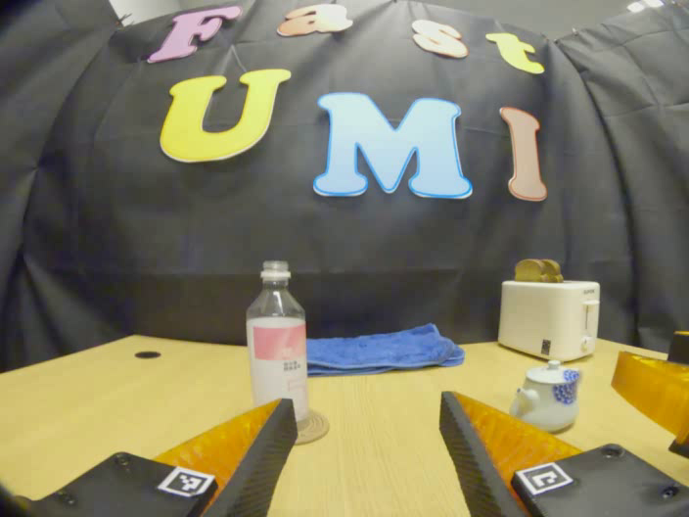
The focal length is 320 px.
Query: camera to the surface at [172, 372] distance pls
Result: 473 millimeters
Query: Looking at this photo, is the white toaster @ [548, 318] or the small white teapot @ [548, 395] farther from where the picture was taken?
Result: the white toaster
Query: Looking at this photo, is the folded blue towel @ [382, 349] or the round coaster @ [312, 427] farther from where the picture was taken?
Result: the folded blue towel
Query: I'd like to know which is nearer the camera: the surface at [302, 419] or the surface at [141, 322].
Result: the surface at [302, 419]
